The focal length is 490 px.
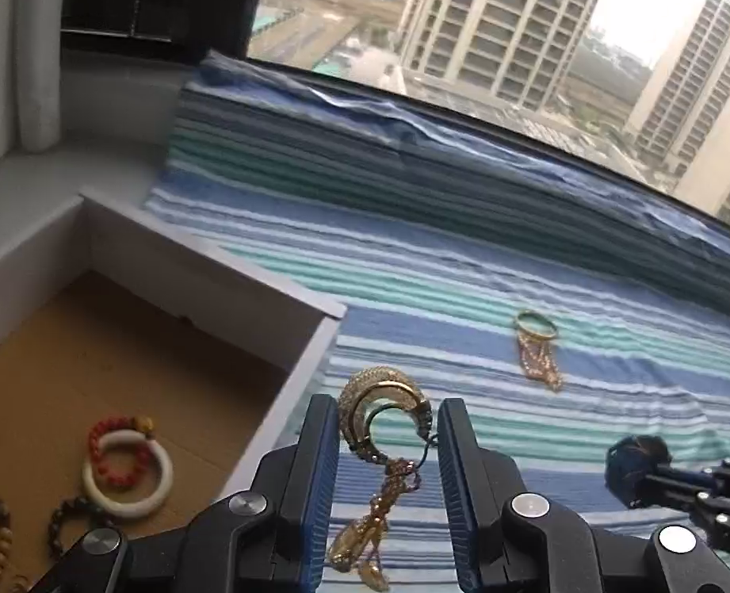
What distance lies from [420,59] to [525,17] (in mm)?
210

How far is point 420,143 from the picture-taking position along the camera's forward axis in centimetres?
72.2

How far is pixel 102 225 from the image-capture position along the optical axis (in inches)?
18.11

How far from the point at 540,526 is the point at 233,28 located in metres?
0.850

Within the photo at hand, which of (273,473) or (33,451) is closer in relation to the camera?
(273,473)

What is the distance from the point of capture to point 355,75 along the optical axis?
0.820m

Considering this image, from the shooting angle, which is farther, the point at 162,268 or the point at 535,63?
the point at 535,63

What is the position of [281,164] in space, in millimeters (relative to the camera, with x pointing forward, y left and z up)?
(714, 127, 199)

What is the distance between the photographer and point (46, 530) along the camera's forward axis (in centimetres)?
29.7

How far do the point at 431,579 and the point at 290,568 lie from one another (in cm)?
37.0

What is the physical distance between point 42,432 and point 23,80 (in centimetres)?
54.2

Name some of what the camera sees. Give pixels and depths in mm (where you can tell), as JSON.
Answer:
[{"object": "red bead bracelet", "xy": [116, 437]}, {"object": "gold necklace", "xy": [377, 405]}, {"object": "white box", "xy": [211, 274], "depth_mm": 446}]

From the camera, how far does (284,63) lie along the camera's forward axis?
799 millimetres

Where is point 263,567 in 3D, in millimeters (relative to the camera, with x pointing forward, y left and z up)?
(68, 16, -43)

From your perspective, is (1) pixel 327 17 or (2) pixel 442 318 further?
(1) pixel 327 17

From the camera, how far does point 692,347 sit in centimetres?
75.3

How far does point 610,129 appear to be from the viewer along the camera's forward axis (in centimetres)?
86.2

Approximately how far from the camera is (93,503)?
32.3 centimetres
